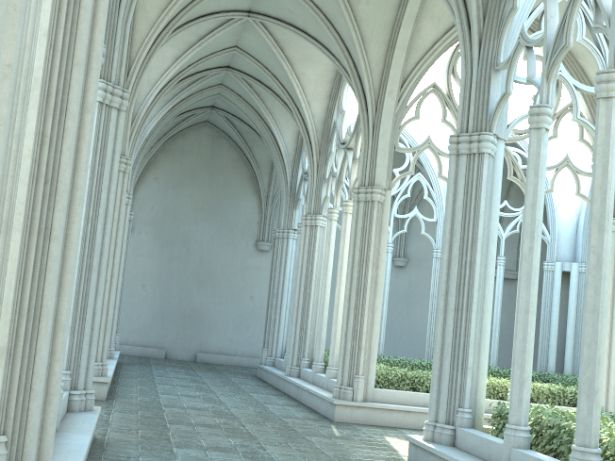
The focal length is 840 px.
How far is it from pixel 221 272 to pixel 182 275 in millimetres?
1253

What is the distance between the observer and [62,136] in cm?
484

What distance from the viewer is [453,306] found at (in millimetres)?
10103

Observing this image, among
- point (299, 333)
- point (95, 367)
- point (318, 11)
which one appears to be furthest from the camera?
point (299, 333)

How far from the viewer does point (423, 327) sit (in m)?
28.1

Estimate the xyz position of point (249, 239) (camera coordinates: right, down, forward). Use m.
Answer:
(-1.90, 0.31, 27.21)

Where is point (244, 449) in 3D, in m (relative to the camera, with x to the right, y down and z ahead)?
(-0.76, 2.65, 10.09)

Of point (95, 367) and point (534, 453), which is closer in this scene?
point (534, 453)

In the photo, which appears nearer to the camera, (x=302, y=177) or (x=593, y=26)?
(x=593, y=26)

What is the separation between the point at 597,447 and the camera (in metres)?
7.27

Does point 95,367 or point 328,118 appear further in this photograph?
point 328,118

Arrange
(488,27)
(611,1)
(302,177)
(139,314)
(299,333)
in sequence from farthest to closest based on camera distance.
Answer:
(139,314) → (302,177) → (299,333) → (488,27) → (611,1)

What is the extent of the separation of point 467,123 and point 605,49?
206 cm

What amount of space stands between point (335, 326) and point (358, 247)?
2.27m

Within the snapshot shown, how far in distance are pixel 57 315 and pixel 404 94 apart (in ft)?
35.9

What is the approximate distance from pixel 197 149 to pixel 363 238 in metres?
13.5

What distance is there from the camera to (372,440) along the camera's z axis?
1223 centimetres

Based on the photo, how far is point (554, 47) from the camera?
880 cm

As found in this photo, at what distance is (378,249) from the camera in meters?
14.8

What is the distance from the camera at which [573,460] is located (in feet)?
23.7

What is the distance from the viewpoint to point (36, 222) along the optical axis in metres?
4.66

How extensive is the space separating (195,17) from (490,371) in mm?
12719

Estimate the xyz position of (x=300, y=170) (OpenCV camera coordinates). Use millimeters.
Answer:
(-198, -1624, 22566)
